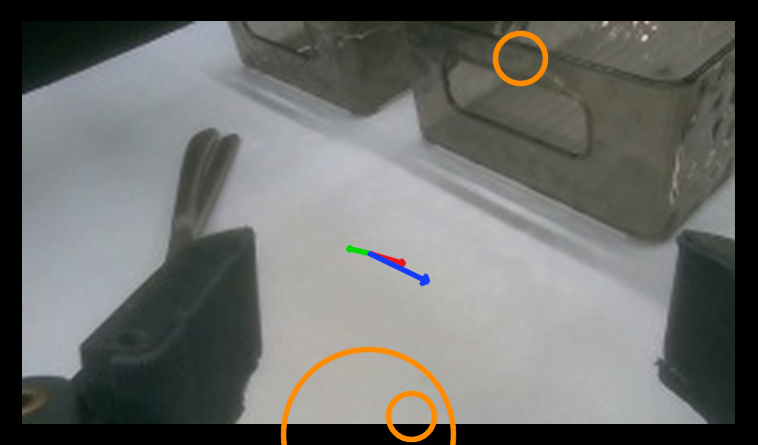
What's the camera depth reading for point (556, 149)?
approximately 0.264 metres
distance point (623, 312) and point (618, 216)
approximately 0.046 metres
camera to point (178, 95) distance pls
approximately 0.451 metres
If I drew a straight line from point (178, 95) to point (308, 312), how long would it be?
approximately 0.256 metres
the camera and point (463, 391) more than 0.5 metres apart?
no
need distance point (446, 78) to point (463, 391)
approximately 0.153 metres
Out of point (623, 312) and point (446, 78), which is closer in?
point (623, 312)
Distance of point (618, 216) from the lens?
approximately 0.257 metres
